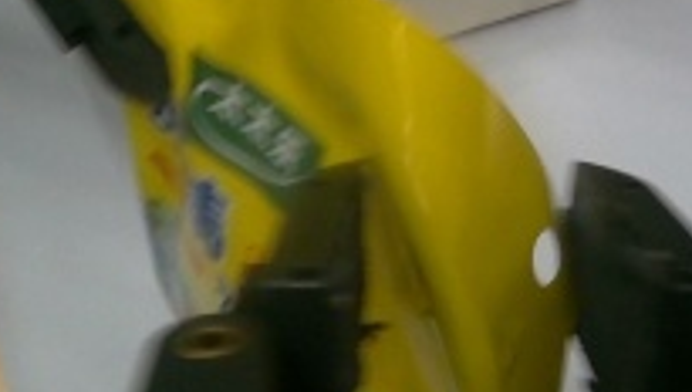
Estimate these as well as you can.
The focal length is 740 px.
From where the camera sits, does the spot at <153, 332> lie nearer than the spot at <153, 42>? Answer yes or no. no
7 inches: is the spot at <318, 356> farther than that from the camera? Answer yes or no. no
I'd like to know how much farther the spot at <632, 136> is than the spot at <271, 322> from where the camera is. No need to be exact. roughly 10 inches
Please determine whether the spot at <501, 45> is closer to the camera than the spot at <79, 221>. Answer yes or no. no
